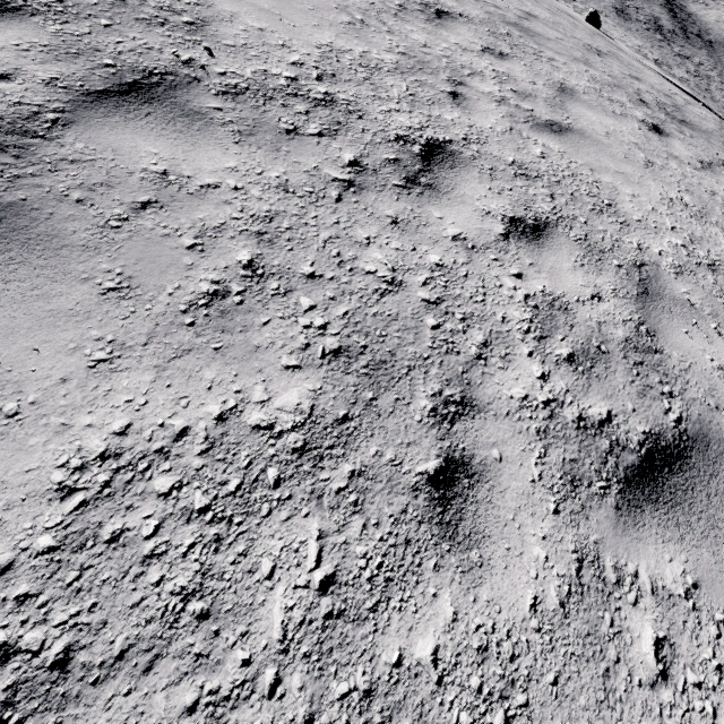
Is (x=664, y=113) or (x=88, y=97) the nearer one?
(x=88, y=97)

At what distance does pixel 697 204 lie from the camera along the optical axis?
15.3 ft

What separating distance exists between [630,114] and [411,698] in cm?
829

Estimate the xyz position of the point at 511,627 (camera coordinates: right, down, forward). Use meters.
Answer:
(0.60, 1.06, 1.45)

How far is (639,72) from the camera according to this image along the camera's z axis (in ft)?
30.5

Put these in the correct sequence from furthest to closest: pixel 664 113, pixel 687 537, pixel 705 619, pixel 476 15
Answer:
1. pixel 664 113
2. pixel 476 15
3. pixel 687 537
4. pixel 705 619

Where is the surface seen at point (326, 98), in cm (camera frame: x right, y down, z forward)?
(-30, -219, 301)

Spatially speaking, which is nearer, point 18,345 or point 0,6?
point 18,345

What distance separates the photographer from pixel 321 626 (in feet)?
4.19

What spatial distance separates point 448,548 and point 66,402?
1639 mm

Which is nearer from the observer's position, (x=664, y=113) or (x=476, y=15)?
(x=476, y=15)

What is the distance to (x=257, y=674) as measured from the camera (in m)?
1.17

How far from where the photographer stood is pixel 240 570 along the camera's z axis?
1.29m

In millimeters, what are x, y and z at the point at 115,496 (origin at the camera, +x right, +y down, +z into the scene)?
(-882, 481, 1298)

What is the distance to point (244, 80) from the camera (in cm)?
278

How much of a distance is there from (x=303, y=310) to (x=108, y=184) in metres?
1.25

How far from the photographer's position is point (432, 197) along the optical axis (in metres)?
2.79

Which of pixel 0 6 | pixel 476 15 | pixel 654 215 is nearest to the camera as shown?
pixel 0 6

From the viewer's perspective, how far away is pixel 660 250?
348 cm

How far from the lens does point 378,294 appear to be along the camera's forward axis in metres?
2.14

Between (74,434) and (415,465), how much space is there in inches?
54.2

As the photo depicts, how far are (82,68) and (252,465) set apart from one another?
110 inches

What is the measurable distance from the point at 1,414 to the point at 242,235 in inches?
52.1
